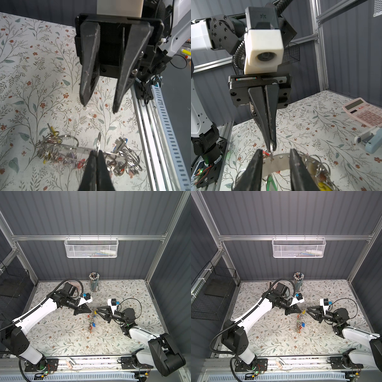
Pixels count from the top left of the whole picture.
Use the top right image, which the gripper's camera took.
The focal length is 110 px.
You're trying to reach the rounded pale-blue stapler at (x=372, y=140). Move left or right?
right
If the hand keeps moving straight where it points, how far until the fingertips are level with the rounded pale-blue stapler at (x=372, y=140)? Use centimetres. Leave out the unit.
16.5
